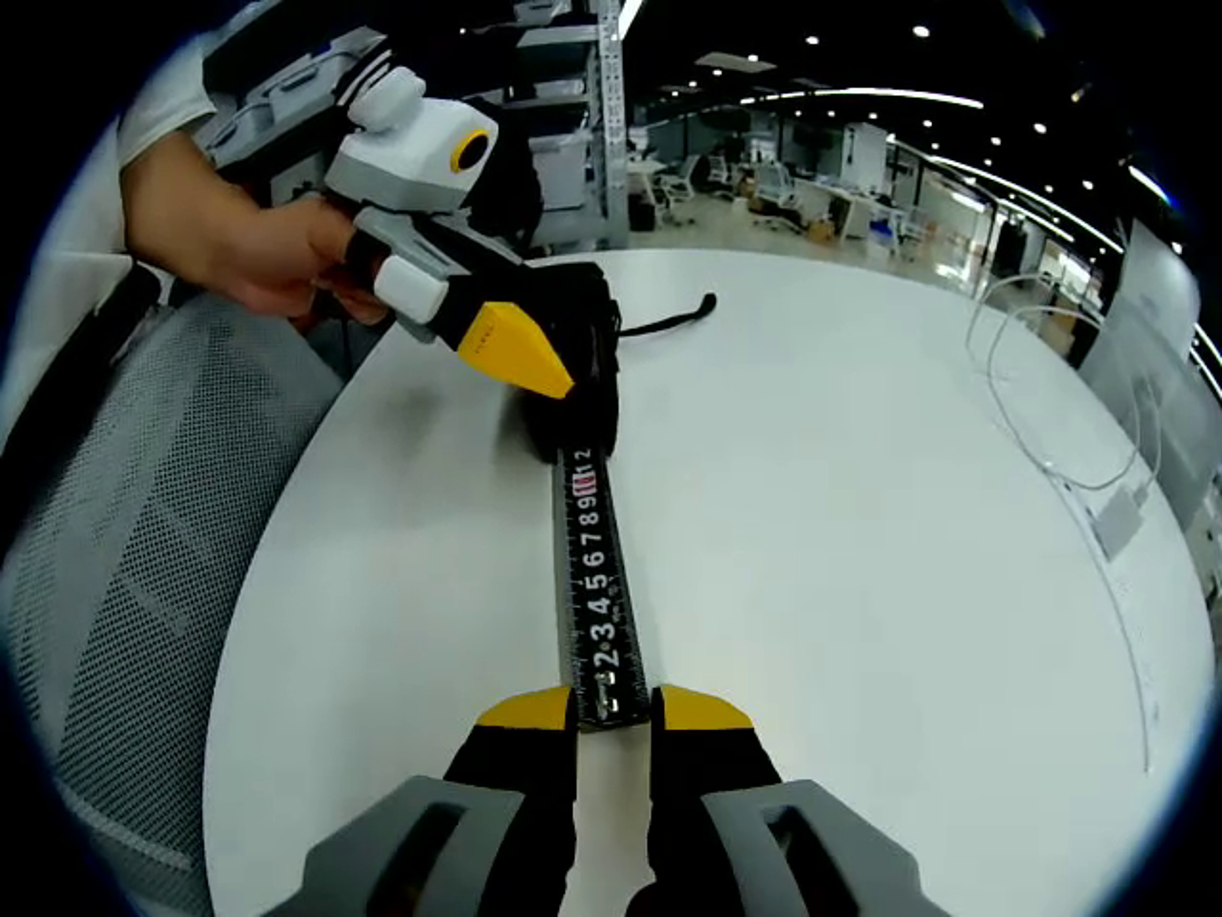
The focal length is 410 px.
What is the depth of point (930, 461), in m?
0.197
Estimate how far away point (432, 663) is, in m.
0.134
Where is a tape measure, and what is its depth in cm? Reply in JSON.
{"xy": [596, 602], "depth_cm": 13.0}
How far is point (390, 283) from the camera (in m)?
0.140
